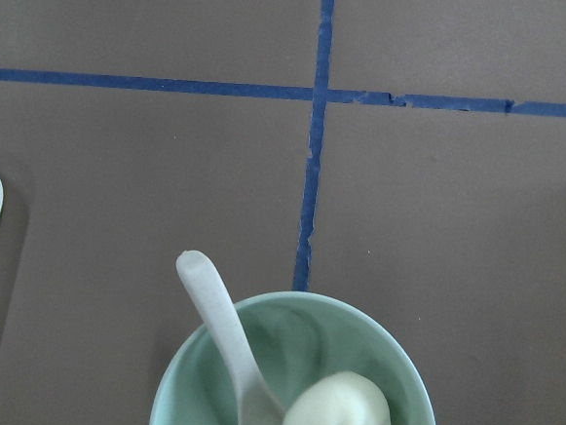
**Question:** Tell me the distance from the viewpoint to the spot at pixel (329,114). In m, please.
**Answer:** Seen from the camera, the spot at pixel (329,114) lies at a depth of 0.314 m.

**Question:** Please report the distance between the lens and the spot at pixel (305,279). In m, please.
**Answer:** The spot at pixel (305,279) is at a depth of 0.287 m.

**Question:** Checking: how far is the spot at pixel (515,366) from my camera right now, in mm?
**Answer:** The camera sees the spot at pixel (515,366) at a depth of 265 mm.

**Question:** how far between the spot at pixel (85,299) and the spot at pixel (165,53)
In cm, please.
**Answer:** Measured point to point, the spot at pixel (85,299) and the spot at pixel (165,53) are 18.5 cm apart.

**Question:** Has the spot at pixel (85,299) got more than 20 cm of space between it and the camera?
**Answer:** Yes

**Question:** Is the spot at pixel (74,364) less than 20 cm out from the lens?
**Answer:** No

